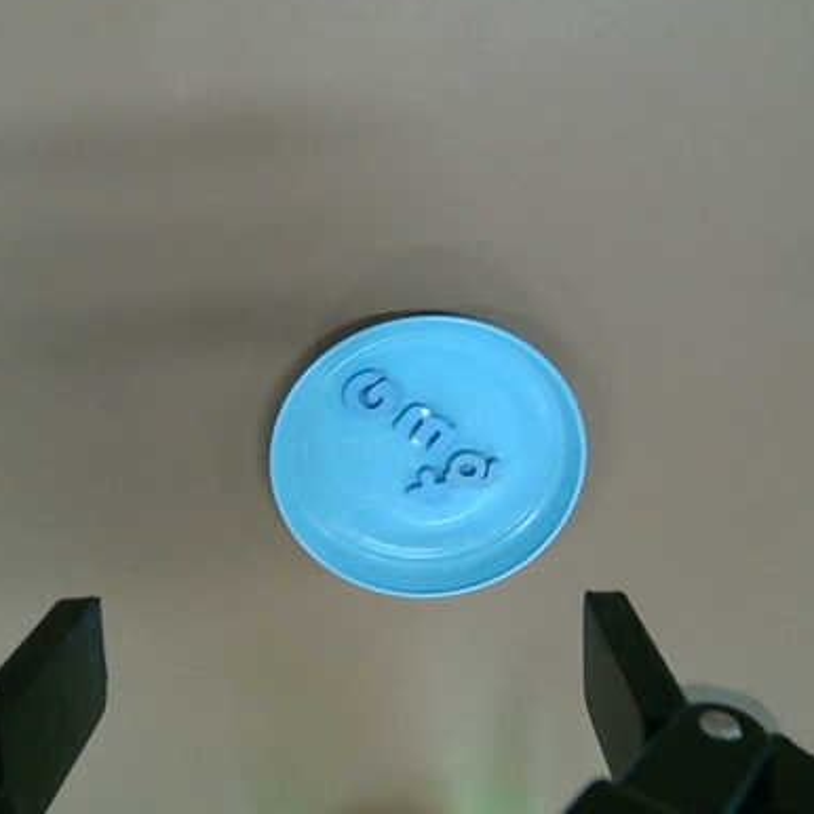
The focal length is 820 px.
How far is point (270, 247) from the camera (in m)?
0.487
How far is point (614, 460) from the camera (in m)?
0.541
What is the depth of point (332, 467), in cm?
52.5
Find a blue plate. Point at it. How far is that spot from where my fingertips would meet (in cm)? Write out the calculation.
Where the fingertips would meet: at (343, 608), depth: about 16.4 cm
Blue plate: at (427, 446), depth: about 52.6 cm
Forward = object depth - fingertip depth = 52.6 - 16.4 = 36.2 cm
Right of the fingertips: about 3.0 cm
Down from the fingertips: about 2.7 cm
Total distance = sqrt(forward^2 + right^2 + down^2) = sqrt(36.2^2 + 3.0^2 + 2.7^2) = 36.4 cm
